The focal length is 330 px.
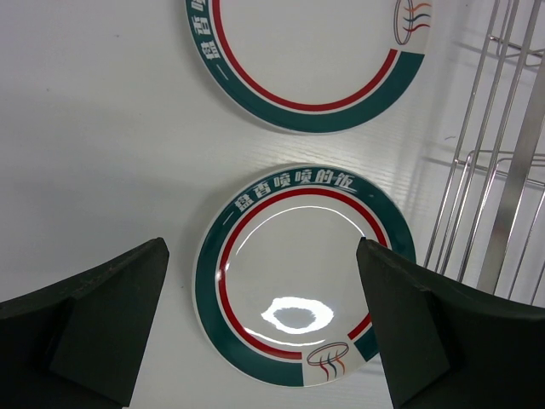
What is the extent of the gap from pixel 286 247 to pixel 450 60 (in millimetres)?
225

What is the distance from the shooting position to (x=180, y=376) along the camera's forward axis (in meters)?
0.295

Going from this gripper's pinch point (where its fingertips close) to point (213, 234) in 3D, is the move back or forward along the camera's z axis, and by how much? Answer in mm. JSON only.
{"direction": "forward", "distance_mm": 117}

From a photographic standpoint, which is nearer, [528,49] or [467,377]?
[467,377]

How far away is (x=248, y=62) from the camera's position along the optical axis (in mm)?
266

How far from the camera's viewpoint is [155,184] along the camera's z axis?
0.885 ft

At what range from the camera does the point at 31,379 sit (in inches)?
2.62

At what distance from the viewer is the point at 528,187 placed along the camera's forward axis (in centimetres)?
33.3

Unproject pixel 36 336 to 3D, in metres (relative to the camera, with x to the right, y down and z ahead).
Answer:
(-0.049, 0.027, 0.067)

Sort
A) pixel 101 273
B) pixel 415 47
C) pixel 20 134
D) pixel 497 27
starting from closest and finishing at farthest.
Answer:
pixel 101 273 < pixel 20 134 < pixel 415 47 < pixel 497 27

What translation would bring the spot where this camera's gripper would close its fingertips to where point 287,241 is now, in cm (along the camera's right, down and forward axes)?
(1.7, 1.4, 14.2)

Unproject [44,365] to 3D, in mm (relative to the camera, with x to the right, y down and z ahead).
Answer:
(-49, 34, 70)

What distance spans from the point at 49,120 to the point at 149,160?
0.077 metres

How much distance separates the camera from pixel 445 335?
0.072 m

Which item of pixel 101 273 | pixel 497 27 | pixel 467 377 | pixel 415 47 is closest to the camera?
pixel 467 377

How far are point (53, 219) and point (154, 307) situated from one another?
0.592ft

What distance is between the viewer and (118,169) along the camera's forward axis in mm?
263

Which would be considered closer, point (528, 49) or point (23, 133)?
point (23, 133)

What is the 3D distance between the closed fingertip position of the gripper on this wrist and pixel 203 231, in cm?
14.3

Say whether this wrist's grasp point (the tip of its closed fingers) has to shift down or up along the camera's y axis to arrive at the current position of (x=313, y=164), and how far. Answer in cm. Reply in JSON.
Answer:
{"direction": "up", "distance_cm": 5.1}

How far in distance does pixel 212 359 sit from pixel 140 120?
21.4 centimetres

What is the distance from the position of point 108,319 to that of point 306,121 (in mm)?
214

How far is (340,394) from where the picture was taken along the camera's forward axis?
32.7 cm

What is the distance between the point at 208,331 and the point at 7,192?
18.8 centimetres

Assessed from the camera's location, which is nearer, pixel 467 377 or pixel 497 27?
pixel 467 377

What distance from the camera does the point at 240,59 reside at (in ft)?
0.865

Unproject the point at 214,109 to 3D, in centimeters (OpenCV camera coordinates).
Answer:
(-5.0, -7.7, 27.0)
